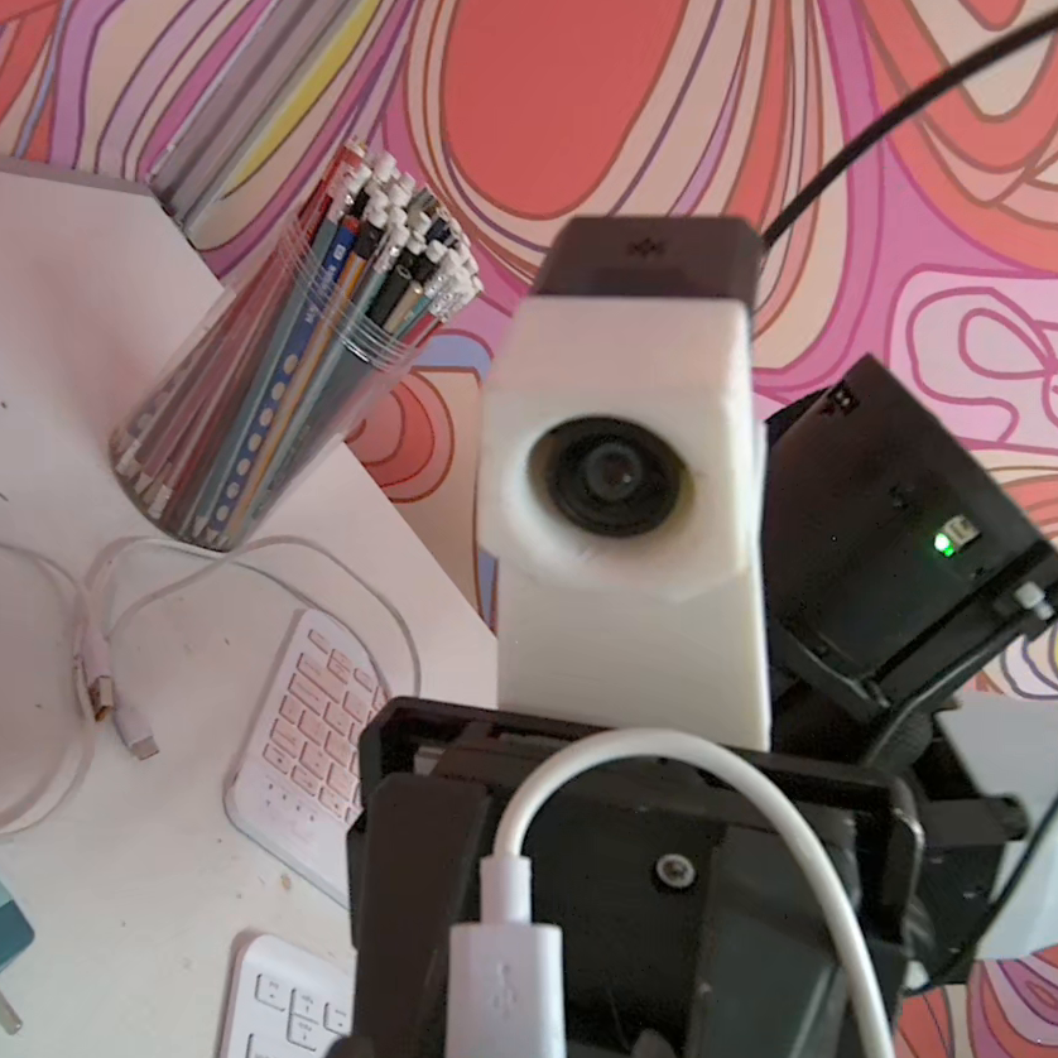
Q: What's the span of the pencil jar at x=306, y=345 along its longest direction? Reply in plain English.
A: 16.8 cm, roughly.
Q: depth from camera for the pencil jar at x=306, y=345
Reply in plain English.
A: 37.8 cm from the camera.
